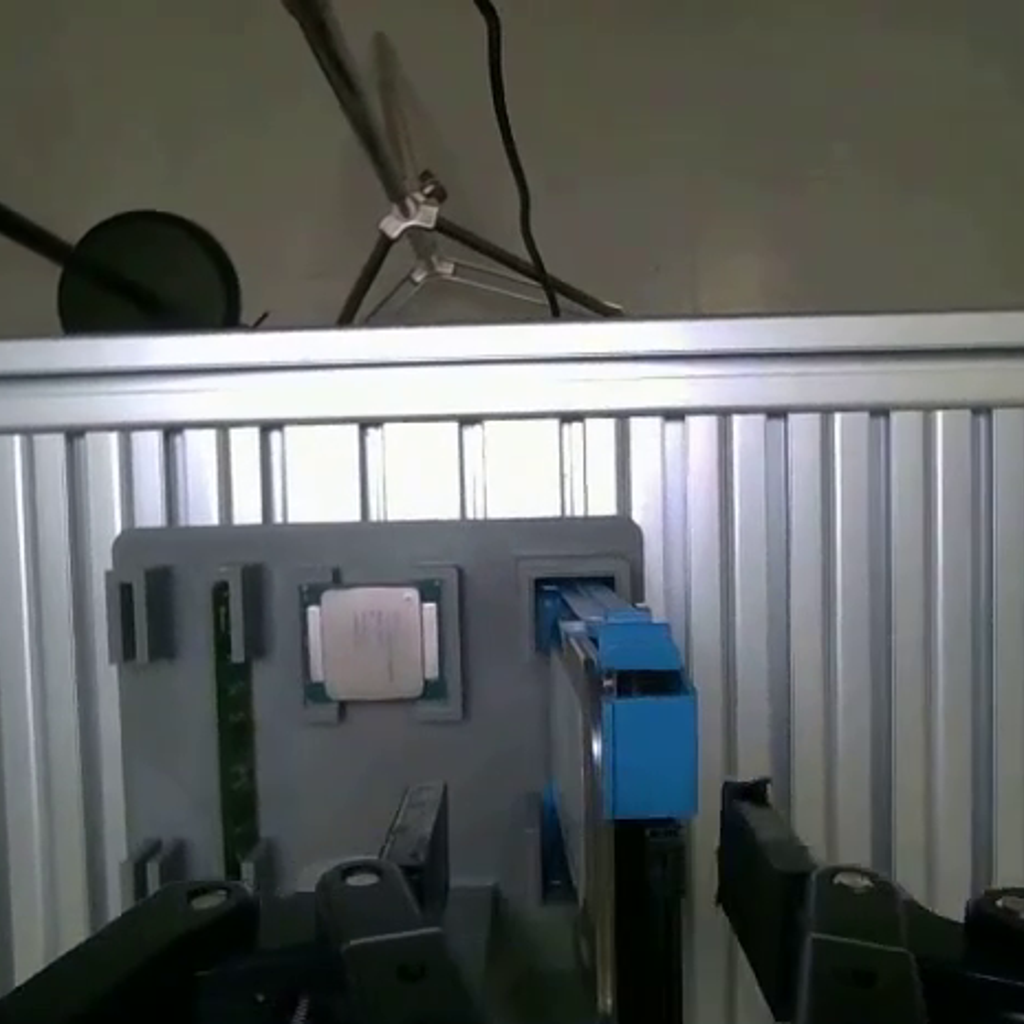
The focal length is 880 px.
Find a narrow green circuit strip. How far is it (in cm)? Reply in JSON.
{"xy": [232, 672], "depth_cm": 32.3}
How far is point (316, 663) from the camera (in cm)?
32.4
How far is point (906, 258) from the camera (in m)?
1.136
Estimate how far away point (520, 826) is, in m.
0.331
